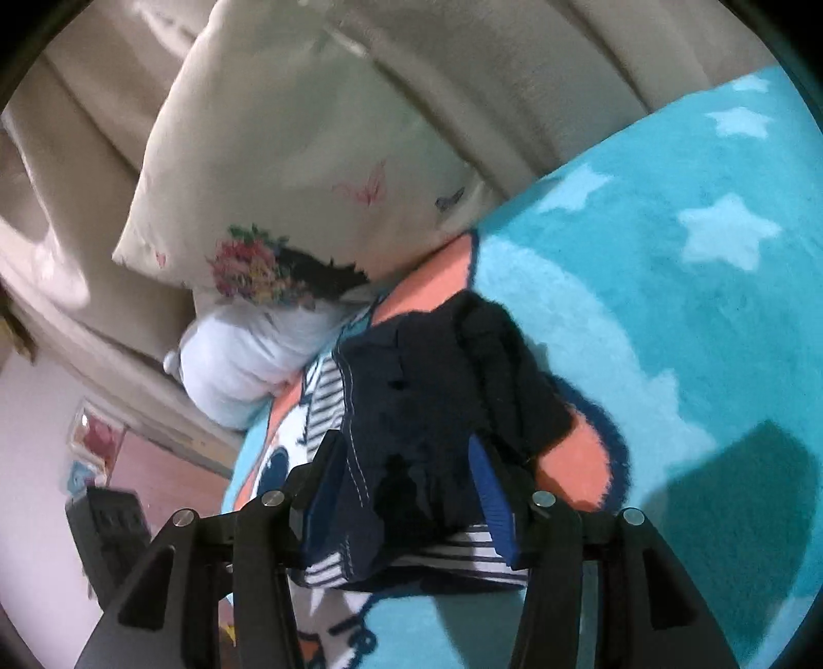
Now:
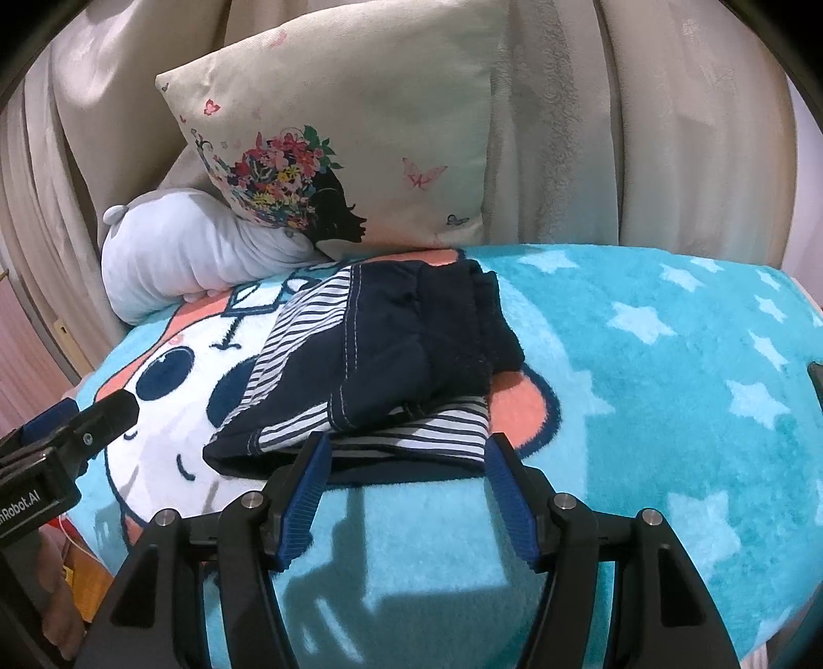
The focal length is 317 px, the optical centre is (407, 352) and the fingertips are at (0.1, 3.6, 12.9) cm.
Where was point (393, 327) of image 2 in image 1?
[392, 428]
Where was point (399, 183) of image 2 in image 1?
[352, 211]
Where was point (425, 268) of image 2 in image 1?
[402, 335]
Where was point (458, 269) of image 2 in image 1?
[441, 323]
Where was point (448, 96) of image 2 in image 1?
[313, 96]
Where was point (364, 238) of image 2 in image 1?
[370, 277]
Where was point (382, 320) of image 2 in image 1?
[378, 420]
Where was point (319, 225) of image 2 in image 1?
[322, 290]
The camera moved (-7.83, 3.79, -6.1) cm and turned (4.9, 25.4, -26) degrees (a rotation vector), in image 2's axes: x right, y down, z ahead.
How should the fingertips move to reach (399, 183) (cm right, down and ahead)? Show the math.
In image 1: (352, 211)
Lens distortion: large, but it has little effect on this depth
Corrected for the turn = (352, 211) rotated by (-4.9, -25.4, 26) degrees = (271, 181)
Shift in x = 271 - 399 = -128 px
Pixels from centre = 271 - 407 = -136 px
Depth = (focal length * move right - pixels from centre * move ahead) / shift = (317 * (-7.83) - (-136) * (-6.1)) / (-128) = (-2482.11 - 829.6) / (-128) = -3311.71 / (-128) = 25.9 cm
Right of the camera: about -0.7 cm
Down from the camera: about -15.4 cm
Offset = (right, down, depth) - fingertips = (-0.7, -15.4, 25.9) - (0.1, 3.6, 12.9) = (-0.8, -19.0, 13.0) cm
Between the fingers? no
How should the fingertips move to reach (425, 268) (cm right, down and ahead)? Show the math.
In image 1: (402, 335)
Lens distortion: small
Corrected for the turn = (402, 335) rotated by (-4.9, -25.4, 26) degrees = (259, 327)
Shift in x = 259 - 425 = -166 px
Pixels from centre = 259 - 407 = -148 px
Depth = (focal length * move right - pixels from centre * move ahead) / shift = (317 * (-7.83) - (-148) * (-6.1)) / (-166) = (-2482.11 - 902.8) / (-166) = -3384.91 / (-166) = 20.4 cm
Right of the camera = (x - centre x) * depth / focal length = (425 - 407) * 20.4 / 317 = 1.2 cm
Down from the camera = (y - centre y) * depth / focal length = (268 - 352) * 20.4 / 317 = -5.4 cm
Offset = (right, down, depth) - fingertips = (1.2, -5.4, 20.4) - (0.1, 3.6, 12.9) = (1.1, -9.0, 7.5) cm
Between the fingers? no
